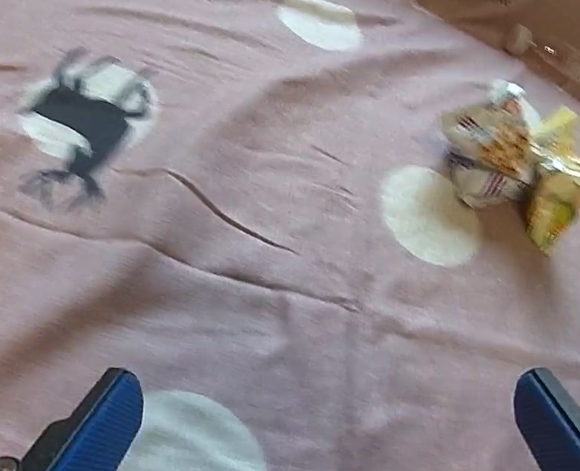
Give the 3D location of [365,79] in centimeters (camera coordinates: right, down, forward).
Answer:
(5.1, -10.9, 30.0)

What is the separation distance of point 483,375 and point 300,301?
3.94 inches

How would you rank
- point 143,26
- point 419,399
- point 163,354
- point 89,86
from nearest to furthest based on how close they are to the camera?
point 163,354, point 419,399, point 89,86, point 143,26

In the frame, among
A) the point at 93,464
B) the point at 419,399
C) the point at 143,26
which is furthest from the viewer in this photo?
the point at 143,26

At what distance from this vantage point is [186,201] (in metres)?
0.195

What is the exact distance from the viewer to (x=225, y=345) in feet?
0.562

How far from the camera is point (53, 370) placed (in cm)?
14.0

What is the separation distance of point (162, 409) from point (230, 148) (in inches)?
5.04

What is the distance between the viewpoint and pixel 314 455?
0.515 feet

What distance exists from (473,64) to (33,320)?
1.335ft

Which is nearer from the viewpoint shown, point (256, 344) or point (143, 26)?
point (256, 344)

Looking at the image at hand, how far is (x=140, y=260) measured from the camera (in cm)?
17.3

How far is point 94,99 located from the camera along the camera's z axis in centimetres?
21.1

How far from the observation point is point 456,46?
15.53 inches

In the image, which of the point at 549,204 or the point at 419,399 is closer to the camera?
the point at 419,399

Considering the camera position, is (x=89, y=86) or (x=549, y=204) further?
(x=549, y=204)

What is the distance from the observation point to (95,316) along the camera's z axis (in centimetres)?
15.6

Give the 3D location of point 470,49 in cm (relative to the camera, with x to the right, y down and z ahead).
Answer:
(17.8, -19.0, 40.4)

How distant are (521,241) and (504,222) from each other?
1.7cm

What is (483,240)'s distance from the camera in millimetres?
257

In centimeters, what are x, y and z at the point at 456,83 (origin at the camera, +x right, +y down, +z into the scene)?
(13.7, -12.9, 34.7)

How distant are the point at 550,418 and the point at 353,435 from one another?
0.098 metres

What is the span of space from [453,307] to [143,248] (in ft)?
0.502
